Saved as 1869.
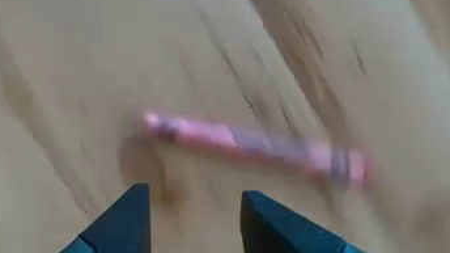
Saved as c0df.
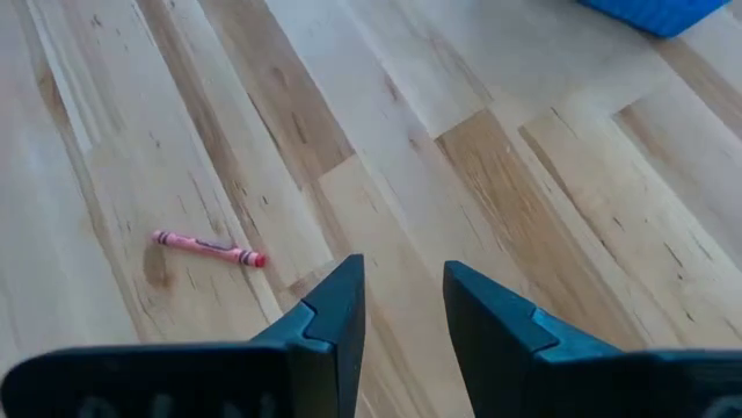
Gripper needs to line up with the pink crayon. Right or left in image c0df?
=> left
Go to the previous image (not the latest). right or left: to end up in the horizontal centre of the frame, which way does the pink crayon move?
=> left
